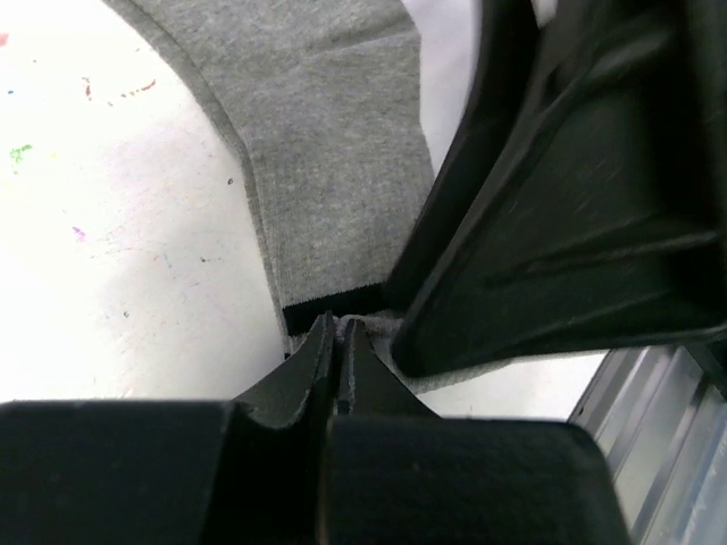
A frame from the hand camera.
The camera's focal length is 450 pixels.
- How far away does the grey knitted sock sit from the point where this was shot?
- 180 millimetres
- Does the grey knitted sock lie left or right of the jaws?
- left
